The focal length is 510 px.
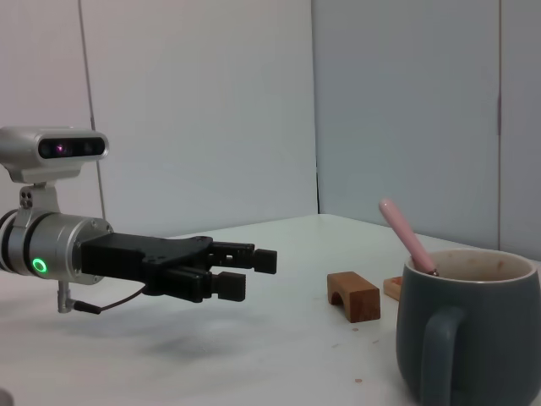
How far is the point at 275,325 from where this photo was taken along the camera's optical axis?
47.0cm

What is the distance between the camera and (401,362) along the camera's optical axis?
33.8 cm

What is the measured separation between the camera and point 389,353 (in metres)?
0.404

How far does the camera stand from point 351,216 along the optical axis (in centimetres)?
94.1

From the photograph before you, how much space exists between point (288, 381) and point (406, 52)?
56.3 cm

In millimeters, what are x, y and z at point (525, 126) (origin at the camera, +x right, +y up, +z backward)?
(303, 95, -629)

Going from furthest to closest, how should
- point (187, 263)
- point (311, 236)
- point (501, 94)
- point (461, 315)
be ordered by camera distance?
1. point (311, 236)
2. point (501, 94)
3. point (187, 263)
4. point (461, 315)

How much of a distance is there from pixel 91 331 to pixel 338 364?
235mm

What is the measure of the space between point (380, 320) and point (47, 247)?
0.291 meters

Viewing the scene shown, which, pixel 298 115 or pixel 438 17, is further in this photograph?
pixel 298 115

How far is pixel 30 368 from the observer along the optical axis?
0.411 meters

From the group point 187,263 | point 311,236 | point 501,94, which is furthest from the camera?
point 311,236

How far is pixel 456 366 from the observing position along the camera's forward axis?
301mm

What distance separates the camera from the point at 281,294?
552mm

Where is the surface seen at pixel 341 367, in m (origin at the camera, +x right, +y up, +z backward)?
(0.049, -0.122, -0.385)

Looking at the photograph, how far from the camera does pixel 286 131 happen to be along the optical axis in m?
0.946

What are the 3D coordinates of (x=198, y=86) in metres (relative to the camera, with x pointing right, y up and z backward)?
(-0.130, 0.195, -0.853)

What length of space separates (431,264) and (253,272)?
1.069ft

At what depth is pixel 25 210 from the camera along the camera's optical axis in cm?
42.4

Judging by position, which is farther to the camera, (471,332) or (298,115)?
(298,115)

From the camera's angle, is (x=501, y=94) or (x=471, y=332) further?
(x=501, y=94)

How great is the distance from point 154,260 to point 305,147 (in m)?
0.623

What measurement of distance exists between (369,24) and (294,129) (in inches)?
9.04
